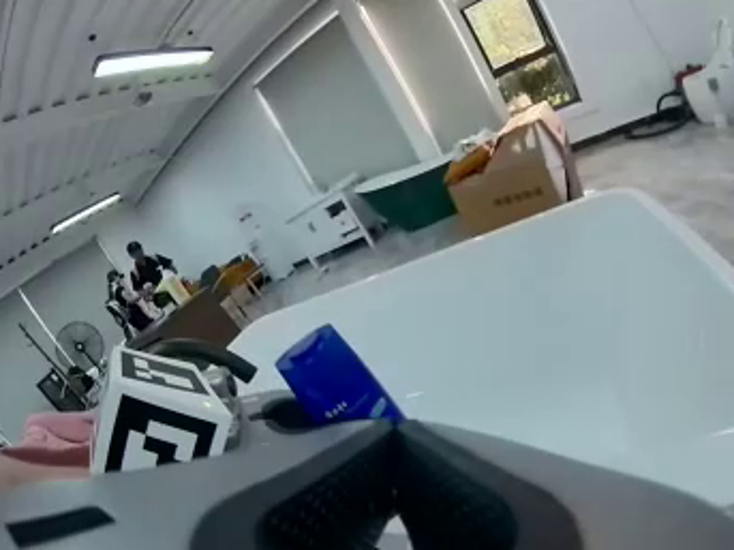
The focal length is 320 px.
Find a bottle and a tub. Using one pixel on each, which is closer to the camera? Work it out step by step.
Bottle: at (337, 375), depth ≈ 21.7 cm
Tub: at (632, 334), depth ≈ 63.9 cm
Compare the depths: 21.7 < 63.9
Closer: bottle
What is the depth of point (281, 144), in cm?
396.2
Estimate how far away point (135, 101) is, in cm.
232.1
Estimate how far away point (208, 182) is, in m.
4.596
